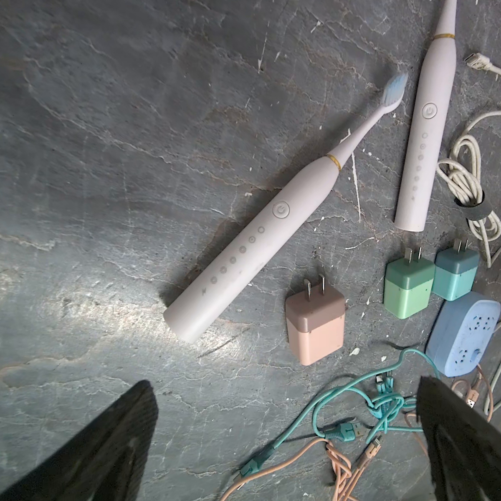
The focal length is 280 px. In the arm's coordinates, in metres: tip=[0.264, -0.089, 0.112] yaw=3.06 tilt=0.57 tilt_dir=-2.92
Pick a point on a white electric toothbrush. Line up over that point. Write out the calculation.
White electric toothbrush: at (232, 270)
Spot straight below the gripper: (216, 297)
Offset right in the image: about 0.010 m
Offset up in the image: about 0.013 m
Image right, in the arm's axes = (cos(yaw), sin(yaw)) = (cos(3.06), sin(3.06)) = (-0.997, 0.082)
Image up, in the arm's axes = (-sin(yaw), cos(yaw)) = (-0.082, -0.997)
Move = offset right * image right + offset up * image up = 0.010 * (-0.997, 0.082) + 0.013 * (-0.082, -0.997) = (-0.011, -0.012) m
Goal = tip + move = (0.264, -0.089) + (-0.011, -0.012) = (0.253, -0.101) m
Distance to move = sqrt((-0.011)^2 + (-0.012)^2) = 0.016 m
Lined up before the move (within 0.02 m)? 0.016 < 0.02, so yes
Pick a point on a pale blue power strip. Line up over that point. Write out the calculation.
Pale blue power strip: at (466, 322)
Spot straight below the gripper: (216, 297)
Offset right in the image: about 0.278 m
Offset up in the image: about -0.104 m
Image right, in the arm's axes = (cos(yaw), sin(yaw)) = (cos(3.06), sin(3.06)) = (-0.997, 0.082)
Image up, in the arm's axes = (-sin(yaw), cos(yaw)) = (-0.082, -0.997)
Move = offset right * image right + offset up * image up = 0.278 * (-0.997, 0.082) + (-0.104) * (-0.082, -0.997) = (-0.269, 0.126) m
Goal = tip + move = (0.264, -0.089) + (-0.269, 0.126) = (-0.005, 0.037) m
Distance to move = sqrt((-0.269)^2 + 0.126^2) = 0.297 m
Lined up before the move (within 0.02 m)? 0.297 >= 0.02, so no
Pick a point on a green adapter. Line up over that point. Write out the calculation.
Green adapter: at (410, 274)
Spot straight below the gripper: (216, 297)
Offset right in the image: about 0.172 m
Offset up in the image: about -0.025 m (measured in the arm's xy plane; from this camera angle, the point appears above the landing spot)
Image right, in the arm's axes = (cos(yaw), sin(yaw)) = (cos(3.06), sin(3.06)) = (-0.997, 0.082)
Image up, in the arm's axes = (-sin(yaw), cos(yaw)) = (-0.082, -0.997)
Move = offset right * image right + offset up * image up = 0.172 * (-0.997, 0.082) + (-0.025) * (-0.082, -0.997) = (-0.169, 0.039) m
Goal = tip + move = (0.264, -0.089) + (-0.169, 0.039) = (0.095, -0.050) m
Distance to move = sqrt((-0.169)^2 + 0.039^2) = 0.173 m
Lined up before the move (within 0.02 m)? 0.173 >= 0.02, so no
